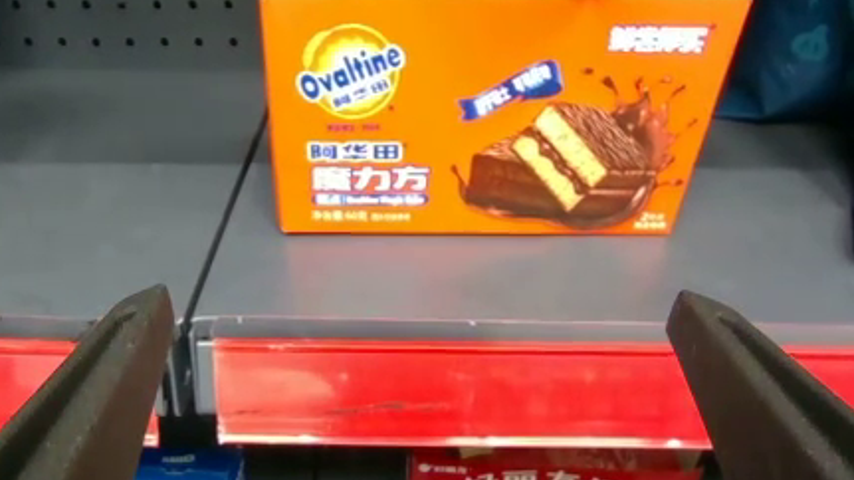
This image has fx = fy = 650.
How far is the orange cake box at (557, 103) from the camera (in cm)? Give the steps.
True span ≈ 17.0 cm
Edge pixels: (270, 103), (714, 103)
Span in pixels = 714 - 270 = 444 px
Distance = focal length × true span / span in pixels = 650 × 17.0 / 444 = 24.9 cm
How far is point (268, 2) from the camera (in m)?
0.215
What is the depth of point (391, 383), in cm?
23.7
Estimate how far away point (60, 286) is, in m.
0.264
